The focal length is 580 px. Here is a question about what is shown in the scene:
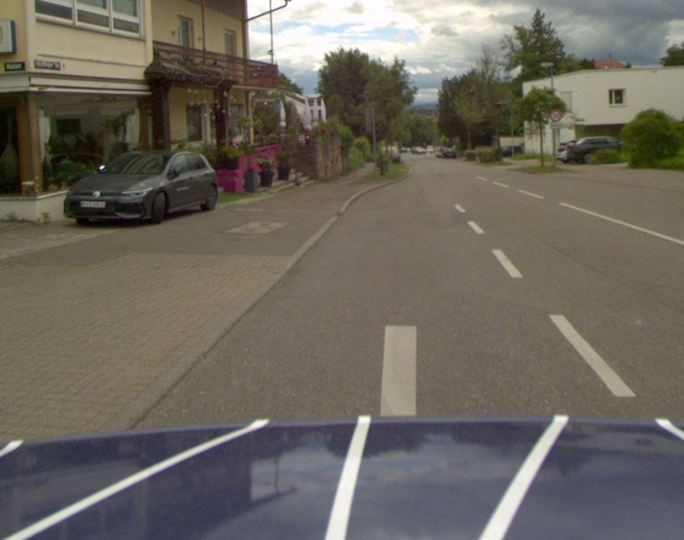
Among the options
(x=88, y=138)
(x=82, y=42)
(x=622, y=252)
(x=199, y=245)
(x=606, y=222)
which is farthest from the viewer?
(x=88, y=138)

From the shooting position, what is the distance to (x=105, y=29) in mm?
13072

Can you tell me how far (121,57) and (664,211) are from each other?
13017mm

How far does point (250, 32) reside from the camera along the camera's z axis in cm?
2424

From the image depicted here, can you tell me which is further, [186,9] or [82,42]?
[186,9]

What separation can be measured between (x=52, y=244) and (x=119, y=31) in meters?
6.30

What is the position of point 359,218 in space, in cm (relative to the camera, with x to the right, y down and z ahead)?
(41, -119, 1329)

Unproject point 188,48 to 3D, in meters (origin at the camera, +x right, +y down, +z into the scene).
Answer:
(-5.61, -7.91, 20.08)

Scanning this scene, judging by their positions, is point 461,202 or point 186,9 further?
point 186,9

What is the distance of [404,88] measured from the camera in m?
29.3

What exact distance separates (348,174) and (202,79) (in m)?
18.3

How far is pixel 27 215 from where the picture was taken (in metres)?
11.6

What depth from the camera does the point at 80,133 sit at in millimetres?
17969

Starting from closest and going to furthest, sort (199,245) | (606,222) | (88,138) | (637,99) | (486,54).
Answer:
1. (199,245)
2. (606,222)
3. (88,138)
4. (486,54)
5. (637,99)

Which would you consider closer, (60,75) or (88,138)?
(60,75)

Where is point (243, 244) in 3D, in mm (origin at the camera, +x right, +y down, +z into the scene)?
(-1638, -478, 9998)

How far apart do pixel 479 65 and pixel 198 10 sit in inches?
1021

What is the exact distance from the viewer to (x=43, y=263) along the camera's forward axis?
28.6ft

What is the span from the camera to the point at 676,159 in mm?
26614

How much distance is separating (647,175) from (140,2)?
2023cm

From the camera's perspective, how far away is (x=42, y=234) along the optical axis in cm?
1148

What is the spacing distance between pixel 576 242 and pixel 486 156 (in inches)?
1566

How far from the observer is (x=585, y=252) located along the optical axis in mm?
8211
